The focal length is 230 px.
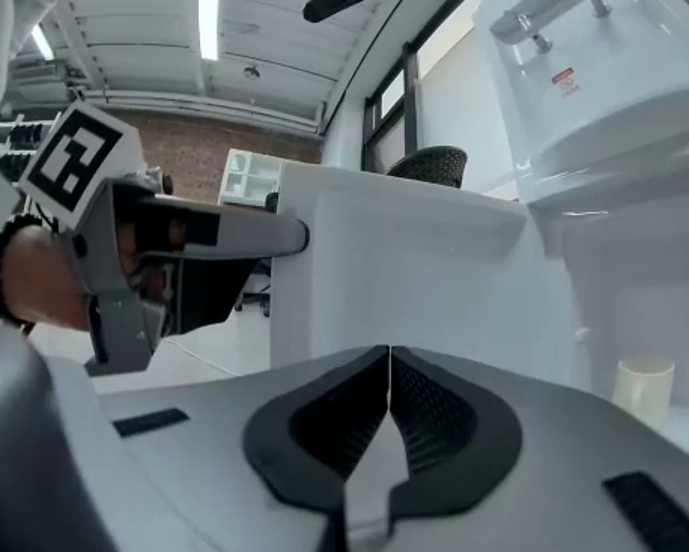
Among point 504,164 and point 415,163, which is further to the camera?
point 504,164

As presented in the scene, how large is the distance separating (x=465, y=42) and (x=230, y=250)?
1.93 meters

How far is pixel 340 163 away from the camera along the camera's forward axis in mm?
2270

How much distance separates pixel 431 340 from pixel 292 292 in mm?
111

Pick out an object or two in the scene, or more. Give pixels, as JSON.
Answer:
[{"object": "dispenser", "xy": [620, 104]}, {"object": "pale cup", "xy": [646, 393]}, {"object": "door", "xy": [394, 269]}]

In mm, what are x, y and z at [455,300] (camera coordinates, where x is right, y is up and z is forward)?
(88, -22, 170)

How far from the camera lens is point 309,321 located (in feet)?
0.55

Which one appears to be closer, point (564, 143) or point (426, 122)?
point (564, 143)

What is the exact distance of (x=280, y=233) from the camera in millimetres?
144

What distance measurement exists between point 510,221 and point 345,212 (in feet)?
0.53

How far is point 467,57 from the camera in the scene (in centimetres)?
91.9

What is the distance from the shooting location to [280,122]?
2875mm

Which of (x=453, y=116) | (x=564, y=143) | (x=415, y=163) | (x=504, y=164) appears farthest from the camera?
(x=453, y=116)

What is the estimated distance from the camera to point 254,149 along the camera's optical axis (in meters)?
3.00

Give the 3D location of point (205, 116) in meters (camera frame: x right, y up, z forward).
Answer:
(-2.171, 2.201, 2.697)

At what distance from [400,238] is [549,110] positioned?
0.930 ft

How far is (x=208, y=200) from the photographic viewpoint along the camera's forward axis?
2841 millimetres

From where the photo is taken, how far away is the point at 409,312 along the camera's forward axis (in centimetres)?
17.4
